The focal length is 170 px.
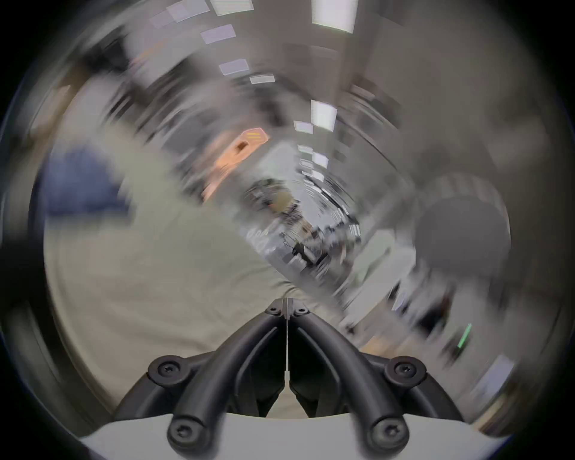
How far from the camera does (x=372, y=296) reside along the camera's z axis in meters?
2.605

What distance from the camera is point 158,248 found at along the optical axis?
0.493 metres

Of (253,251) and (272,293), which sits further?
(253,251)

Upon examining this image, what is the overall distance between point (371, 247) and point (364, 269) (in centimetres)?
57.1

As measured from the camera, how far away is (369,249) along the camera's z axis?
12.817ft

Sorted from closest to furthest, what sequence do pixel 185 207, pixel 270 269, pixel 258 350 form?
1. pixel 258 350
2. pixel 185 207
3. pixel 270 269

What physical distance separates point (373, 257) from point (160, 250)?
13.848ft

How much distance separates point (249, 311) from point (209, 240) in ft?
1.458

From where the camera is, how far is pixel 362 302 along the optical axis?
280.7 centimetres

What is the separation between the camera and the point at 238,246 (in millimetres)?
1073

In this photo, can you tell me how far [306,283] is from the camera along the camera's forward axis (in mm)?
3013

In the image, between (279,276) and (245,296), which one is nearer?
(245,296)

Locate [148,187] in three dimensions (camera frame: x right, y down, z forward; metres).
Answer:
(-0.762, -0.234, 0.709)

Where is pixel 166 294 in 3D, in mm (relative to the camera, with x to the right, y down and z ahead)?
(-340, 180, 377)

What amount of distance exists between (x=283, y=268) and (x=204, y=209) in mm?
2057

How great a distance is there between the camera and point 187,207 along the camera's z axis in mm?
952

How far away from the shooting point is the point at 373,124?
284.8 centimetres

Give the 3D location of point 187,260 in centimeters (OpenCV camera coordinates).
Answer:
(-38.3, 11.6, 57.4)

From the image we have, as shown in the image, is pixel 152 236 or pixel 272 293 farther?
pixel 272 293

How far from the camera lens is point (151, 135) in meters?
1.929

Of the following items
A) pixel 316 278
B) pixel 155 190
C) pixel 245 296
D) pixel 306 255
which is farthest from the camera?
pixel 306 255

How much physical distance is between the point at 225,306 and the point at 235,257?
1.344 feet

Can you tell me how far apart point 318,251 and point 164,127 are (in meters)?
4.422
